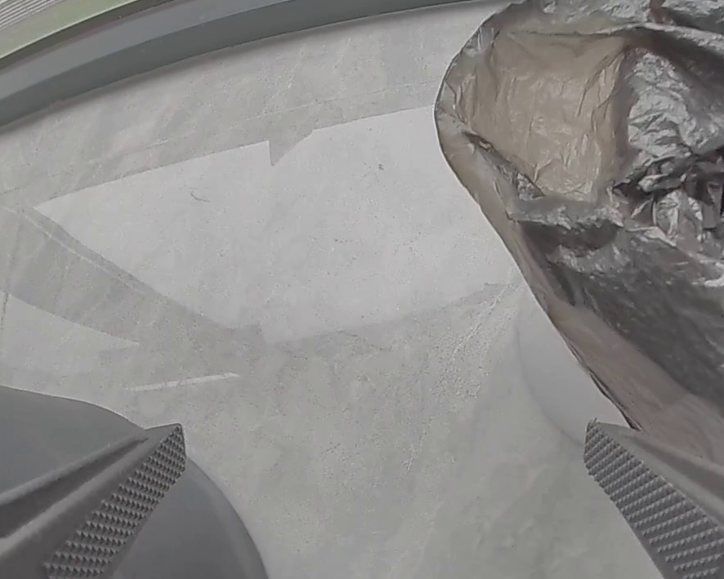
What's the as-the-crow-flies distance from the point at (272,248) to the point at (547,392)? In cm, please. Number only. 24.0
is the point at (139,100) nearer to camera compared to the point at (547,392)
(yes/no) no
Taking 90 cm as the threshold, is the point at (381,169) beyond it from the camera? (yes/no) no
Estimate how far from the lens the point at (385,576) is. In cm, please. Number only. 27.5
